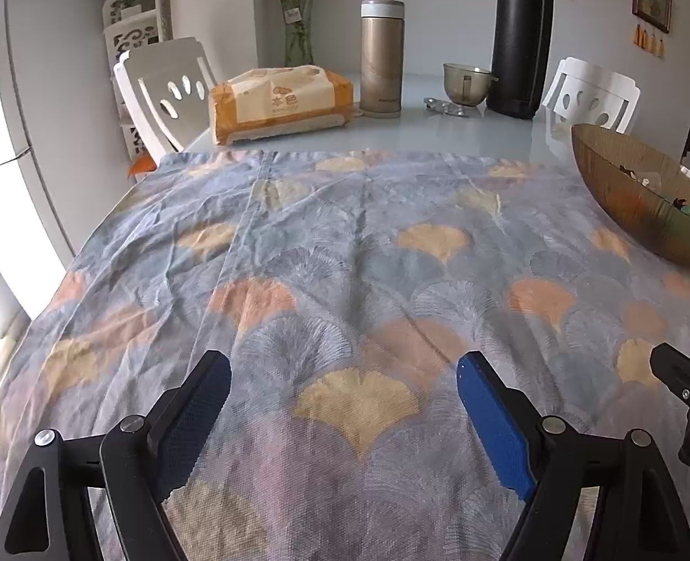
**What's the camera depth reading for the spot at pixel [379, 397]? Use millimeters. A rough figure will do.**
155

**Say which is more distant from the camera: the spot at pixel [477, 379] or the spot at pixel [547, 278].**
spot at pixel [547, 278]

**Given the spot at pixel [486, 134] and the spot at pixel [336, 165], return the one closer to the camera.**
spot at pixel [336, 165]

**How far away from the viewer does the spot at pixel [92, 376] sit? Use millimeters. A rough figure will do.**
151

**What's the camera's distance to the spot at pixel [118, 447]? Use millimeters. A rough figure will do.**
58

